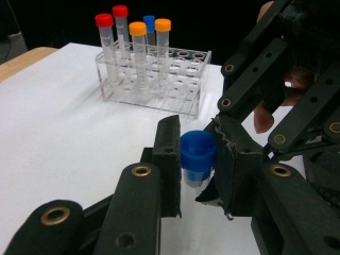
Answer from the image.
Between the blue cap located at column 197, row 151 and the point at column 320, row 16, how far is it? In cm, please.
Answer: approx. 9.3 centimeters
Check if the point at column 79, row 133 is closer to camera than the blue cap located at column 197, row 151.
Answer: no
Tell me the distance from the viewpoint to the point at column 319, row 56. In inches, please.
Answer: approx. 4.7 inches
